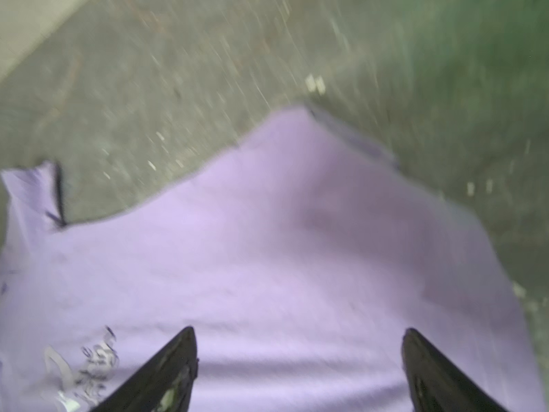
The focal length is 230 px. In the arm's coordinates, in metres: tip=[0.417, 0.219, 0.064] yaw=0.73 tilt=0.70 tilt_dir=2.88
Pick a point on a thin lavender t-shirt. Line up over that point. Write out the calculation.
Thin lavender t-shirt: pixel (295, 252)
Spot straight below the gripper: (333, 303)
Error right in the picture ≈ -0.025 m
Error up in the picture ≈ 0.028 m
Picture right, in the arm's axes = (cos(yaw), sin(yaw)) = (cos(0.73), sin(0.73)) = (0.745, 0.667)
Picture up, in the arm's axes = (-sin(yaw), cos(yaw)) = (-0.667, 0.745)
Move = error right × picture right + error up × picture up = -0.025 × (0.745, 0.667) + 0.028 × (-0.667, 0.745) = (-0.037, 0.004) m
Goal = tip + move = (0.417, 0.219) + (-0.037, 0.004) = (0.380, 0.223) m
Distance to move = √((-0.037)² + 0.004²) = 0.037 m
Lined up to begin with (within 0.02 m)? 0.037 ≥ 0.02, so no
